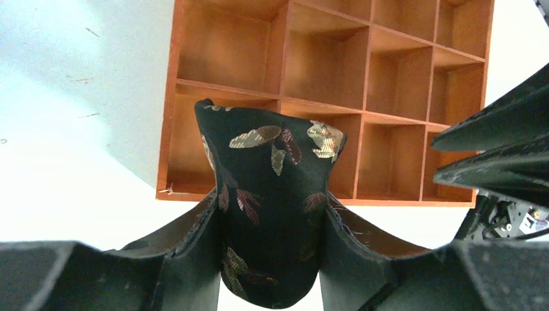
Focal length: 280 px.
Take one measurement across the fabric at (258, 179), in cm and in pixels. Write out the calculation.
Actual span ≈ 7.1 cm
Edges: (236, 294), (272, 112)
Apparent span = √((272 - 236)² + (294 - 112)²) = 186 px
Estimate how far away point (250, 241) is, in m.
0.10
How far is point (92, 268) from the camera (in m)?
0.04
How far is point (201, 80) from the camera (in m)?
0.25
